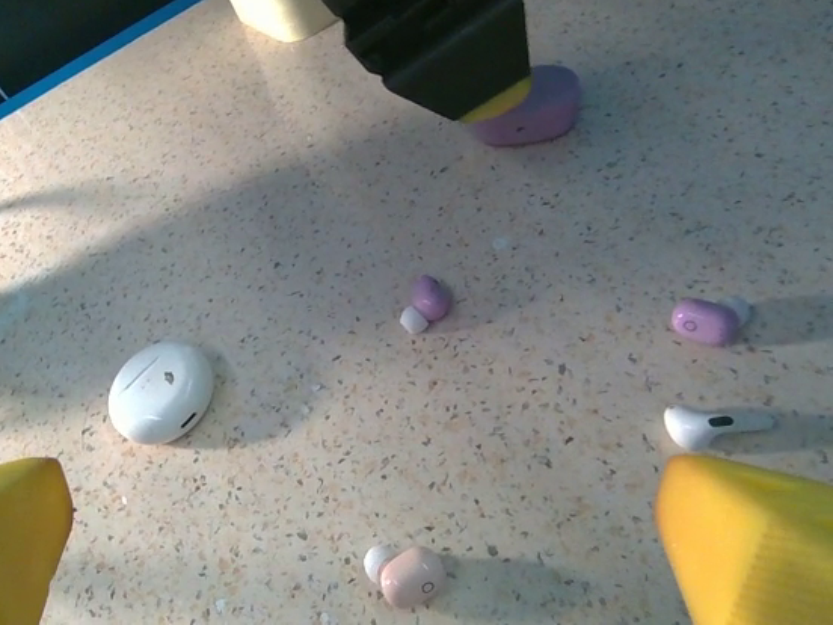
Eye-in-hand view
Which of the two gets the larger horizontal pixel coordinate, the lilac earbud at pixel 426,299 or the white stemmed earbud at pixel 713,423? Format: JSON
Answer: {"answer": "the white stemmed earbud"}
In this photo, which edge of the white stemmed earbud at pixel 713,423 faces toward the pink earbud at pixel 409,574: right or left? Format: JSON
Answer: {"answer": "left"}
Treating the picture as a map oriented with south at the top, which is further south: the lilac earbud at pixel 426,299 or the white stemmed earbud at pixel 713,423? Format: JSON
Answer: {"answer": "the lilac earbud"}
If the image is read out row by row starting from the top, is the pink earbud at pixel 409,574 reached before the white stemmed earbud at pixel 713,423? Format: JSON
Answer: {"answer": "no"}
